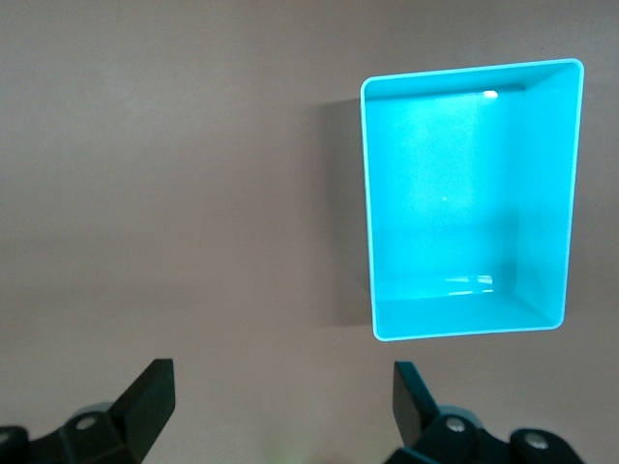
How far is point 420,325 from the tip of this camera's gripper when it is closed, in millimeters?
376

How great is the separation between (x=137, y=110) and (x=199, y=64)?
0.109m

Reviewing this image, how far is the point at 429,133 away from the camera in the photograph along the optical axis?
20.33 inches

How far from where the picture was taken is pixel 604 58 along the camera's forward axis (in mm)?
489

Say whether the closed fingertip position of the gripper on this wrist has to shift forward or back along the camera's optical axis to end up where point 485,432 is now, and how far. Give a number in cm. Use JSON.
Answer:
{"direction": "back", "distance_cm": 5.8}

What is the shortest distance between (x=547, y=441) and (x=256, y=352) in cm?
54.8

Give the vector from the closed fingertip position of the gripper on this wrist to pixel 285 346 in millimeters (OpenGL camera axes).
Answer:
(-31, -121, -435)

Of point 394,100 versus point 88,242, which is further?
point 88,242

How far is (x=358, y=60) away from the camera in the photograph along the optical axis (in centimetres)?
49.8

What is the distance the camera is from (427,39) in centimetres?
49.0

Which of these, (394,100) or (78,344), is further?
(78,344)

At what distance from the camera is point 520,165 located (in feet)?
1.714

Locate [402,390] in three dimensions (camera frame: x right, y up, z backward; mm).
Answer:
(32, -55, -131)

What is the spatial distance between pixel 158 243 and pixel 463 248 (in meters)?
0.457

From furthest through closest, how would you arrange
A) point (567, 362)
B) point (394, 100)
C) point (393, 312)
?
1. point (567, 362)
2. point (393, 312)
3. point (394, 100)

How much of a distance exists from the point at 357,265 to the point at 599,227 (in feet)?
1.168

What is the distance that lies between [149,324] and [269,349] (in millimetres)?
196

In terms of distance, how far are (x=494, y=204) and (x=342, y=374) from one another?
0.352 metres

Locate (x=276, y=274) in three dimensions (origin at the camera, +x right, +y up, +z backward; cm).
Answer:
(-5.4, -6.2, -57.1)

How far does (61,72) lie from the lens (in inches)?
20.07

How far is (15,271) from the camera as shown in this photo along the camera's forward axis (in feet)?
1.899

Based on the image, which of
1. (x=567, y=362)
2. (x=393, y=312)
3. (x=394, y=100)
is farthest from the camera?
(x=567, y=362)

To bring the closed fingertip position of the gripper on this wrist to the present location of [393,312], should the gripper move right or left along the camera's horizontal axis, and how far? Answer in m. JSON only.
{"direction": "right", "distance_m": 0.128}

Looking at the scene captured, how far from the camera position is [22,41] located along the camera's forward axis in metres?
0.502

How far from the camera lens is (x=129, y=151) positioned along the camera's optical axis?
0.533m

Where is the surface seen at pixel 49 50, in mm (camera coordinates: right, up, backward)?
(-356, 249, -504)

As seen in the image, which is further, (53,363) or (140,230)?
(53,363)
